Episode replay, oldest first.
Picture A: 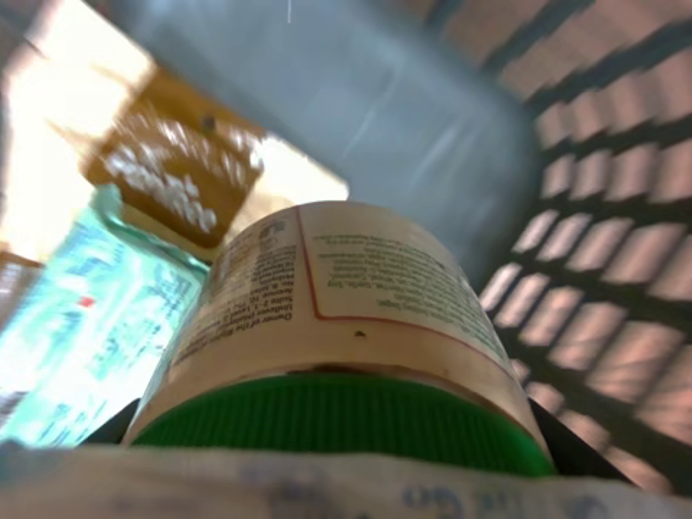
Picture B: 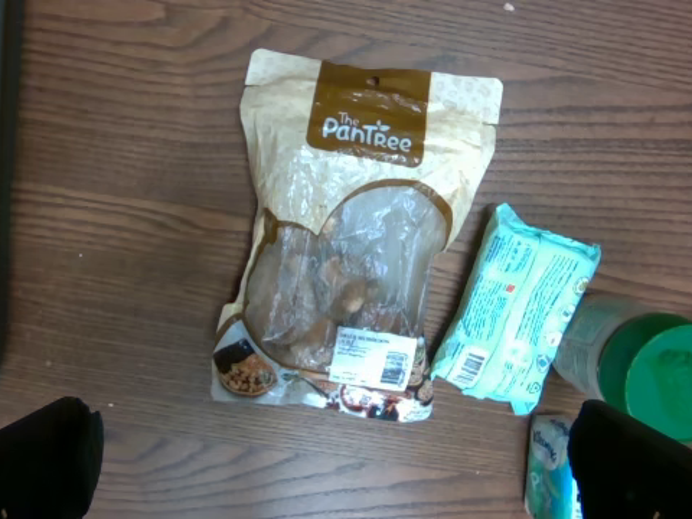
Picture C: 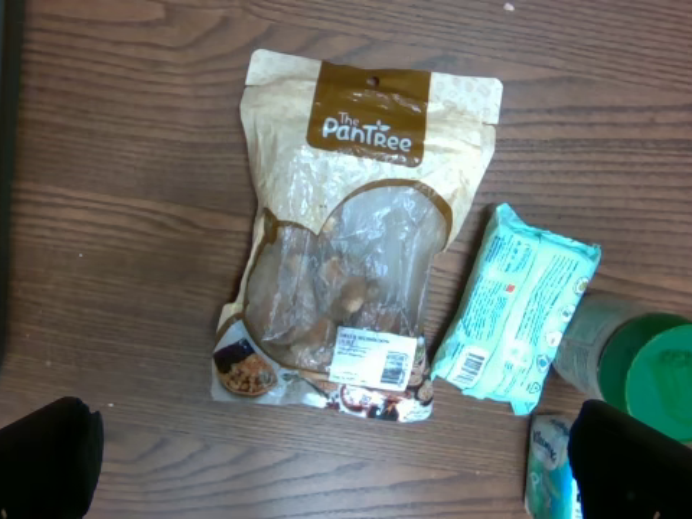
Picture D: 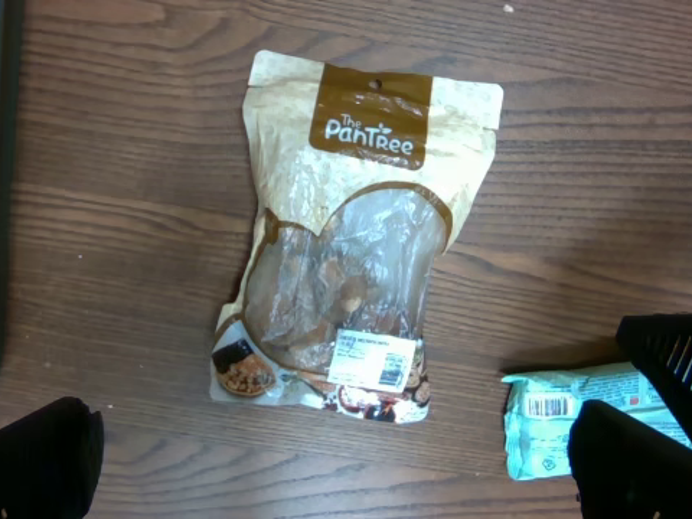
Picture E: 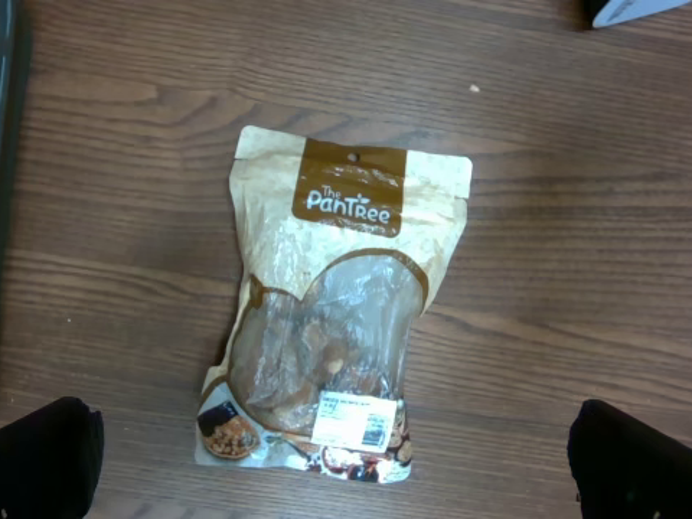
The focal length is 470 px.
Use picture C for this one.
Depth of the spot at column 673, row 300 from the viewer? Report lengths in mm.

The spot at column 673, row 300 lies at roughly 339 millimetres from the camera.

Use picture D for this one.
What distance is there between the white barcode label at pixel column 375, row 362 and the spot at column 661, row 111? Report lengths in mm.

Straight-line distance, the white barcode label at pixel column 375, row 362 to the spot at column 661, row 111: 258 millimetres.

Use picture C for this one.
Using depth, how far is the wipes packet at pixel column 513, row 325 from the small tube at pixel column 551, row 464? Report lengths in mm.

Between the wipes packet at pixel column 513, row 325 and the small tube at pixel column 551, row 464, the distance is 97 millimetres.

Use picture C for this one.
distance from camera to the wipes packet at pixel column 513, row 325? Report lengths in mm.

Looking through the camera, the wipes packet at pixel column 513, row 325 is about 304 millimetres away.

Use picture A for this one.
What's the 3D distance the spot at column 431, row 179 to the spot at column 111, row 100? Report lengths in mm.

Going straight from the spot at column 431, row 179 to the spot at column 111, row 100 covers 164 millimetres.

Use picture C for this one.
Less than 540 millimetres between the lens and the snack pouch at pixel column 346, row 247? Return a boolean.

true

